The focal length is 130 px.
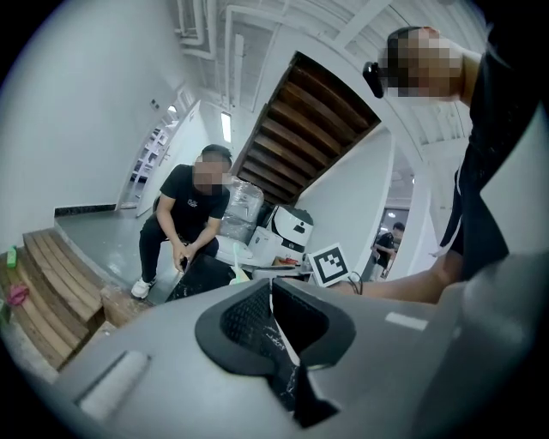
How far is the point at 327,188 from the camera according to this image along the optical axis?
2.004 m

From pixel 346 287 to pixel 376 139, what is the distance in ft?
6.814

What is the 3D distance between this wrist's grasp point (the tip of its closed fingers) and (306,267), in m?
0.158

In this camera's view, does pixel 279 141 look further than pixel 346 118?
Yes

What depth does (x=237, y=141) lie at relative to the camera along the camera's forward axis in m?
3.431

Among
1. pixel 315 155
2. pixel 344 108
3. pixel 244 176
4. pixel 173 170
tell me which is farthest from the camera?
pixel 244 176

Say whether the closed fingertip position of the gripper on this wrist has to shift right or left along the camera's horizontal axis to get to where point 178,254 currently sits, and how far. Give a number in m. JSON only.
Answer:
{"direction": "left", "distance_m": 0.490}

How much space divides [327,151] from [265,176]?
116.1cm

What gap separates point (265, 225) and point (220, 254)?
884 millimetres

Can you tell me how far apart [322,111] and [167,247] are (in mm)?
2196

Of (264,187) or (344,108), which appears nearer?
(344,108)

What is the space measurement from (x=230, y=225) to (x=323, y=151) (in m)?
1.731

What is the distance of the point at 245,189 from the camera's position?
1527mm

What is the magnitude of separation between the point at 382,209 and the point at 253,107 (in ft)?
7.961

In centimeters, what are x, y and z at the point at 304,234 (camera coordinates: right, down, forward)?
(39.9, 21.6, 165.5)

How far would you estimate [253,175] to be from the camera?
2.495 metres

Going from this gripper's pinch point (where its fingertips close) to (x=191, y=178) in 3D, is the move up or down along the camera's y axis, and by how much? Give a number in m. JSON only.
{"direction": "up", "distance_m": 0.291}

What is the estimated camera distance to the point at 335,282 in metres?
0.211

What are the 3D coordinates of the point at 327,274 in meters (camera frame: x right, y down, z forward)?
(0.098, 0.104, 0.216)

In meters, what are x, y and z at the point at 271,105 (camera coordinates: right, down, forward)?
(-0.026, -1.425, 1.337)

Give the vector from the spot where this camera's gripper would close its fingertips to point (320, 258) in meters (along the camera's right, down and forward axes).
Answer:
(0.079, 0.022, 0.117)

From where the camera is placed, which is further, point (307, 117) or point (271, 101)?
point (307, 117)

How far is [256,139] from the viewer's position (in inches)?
70.55

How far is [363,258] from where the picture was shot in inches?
42.51

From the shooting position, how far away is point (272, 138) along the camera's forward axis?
1820mm

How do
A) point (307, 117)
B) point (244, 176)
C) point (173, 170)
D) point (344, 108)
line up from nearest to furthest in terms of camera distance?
point (173, 170) < point (344, 108) < point (307, 117) < point (244, 176)

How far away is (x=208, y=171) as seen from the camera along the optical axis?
2.092 ft
